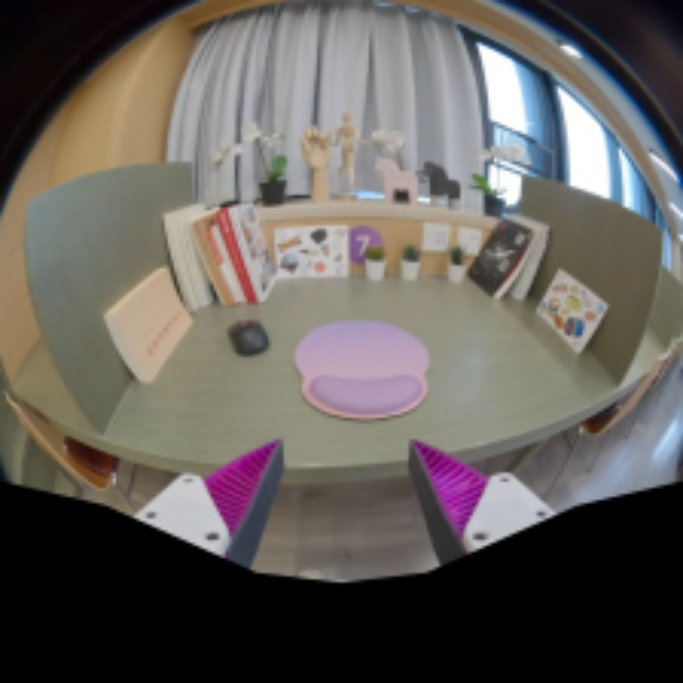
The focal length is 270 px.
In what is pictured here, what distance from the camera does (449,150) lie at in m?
0.839

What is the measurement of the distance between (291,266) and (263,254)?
3.84 inches

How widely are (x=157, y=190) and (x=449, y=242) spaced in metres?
0.820

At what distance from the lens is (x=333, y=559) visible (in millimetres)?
730

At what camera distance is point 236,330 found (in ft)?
1.544

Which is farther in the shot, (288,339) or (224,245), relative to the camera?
(224,245)

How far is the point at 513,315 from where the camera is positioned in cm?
59.0

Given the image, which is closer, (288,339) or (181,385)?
(181,385)

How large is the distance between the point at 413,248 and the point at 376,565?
3.595 ft

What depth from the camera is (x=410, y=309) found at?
23.78 inches

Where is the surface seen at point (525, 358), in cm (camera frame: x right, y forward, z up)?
(37.1, 44.4, -3.6)

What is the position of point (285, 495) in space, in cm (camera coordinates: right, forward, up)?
(-23.8, 96.4, -64.8)

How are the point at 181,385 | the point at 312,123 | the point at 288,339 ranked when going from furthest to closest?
the point at 312,123 > the point at 288,339 > the point at 181,385

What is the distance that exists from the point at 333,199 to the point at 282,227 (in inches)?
8.92

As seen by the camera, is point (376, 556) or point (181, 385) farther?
point (376, 556)

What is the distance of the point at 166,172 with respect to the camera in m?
0.427

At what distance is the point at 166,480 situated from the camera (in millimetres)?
937

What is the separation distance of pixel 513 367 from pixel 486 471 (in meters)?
0.843

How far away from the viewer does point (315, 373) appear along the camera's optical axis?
1.373ft

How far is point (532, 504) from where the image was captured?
0.211ft

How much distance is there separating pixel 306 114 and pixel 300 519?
160.4 centimetres

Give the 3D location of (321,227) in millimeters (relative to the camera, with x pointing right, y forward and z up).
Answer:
(-58, 708, 321)

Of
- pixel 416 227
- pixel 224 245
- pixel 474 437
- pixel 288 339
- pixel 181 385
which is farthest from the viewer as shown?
pixel 416 227
